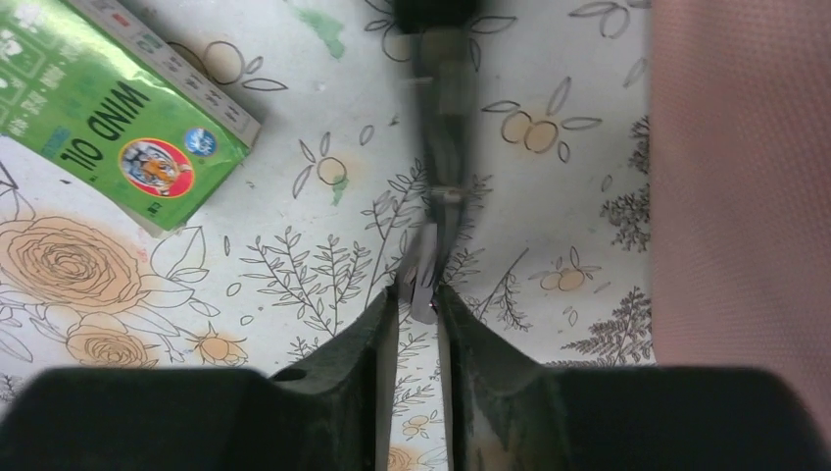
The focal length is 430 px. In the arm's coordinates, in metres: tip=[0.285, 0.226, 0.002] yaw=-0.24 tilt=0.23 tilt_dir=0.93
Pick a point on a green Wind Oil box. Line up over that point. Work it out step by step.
Green Wind Oil box: pixel (111, 107)
Going straight down, the gripper lands at: (417, 292)
Error right in the image ≈ -0.063 m
Error up in the image ≈ 0.075 m
Image right, in the arm's axes = (cos(yaw), sin(yaw)) = (cos(-0.24), sin(-0.24)) = (0.971, -0.238)
Image up, in the arm's axes = (-sin(yaw), cos(yaw)) = (0.238, 0.971)
Move = error right · image right + error up · image up = -0.063 · (0.971, -0.238) + 0.075 · (0.238, 0.971) = (-0.043, 0.088) m
Target = tip + move = (0.285, 0.226) + (-0.043, 0.088) = (0.242, 0.314) m
Length of the move = √((-0.043)² + 0.088²) = 0.098 m
Already lined up (within 0.02 m)? 0.098 ≥ 0.02, so no
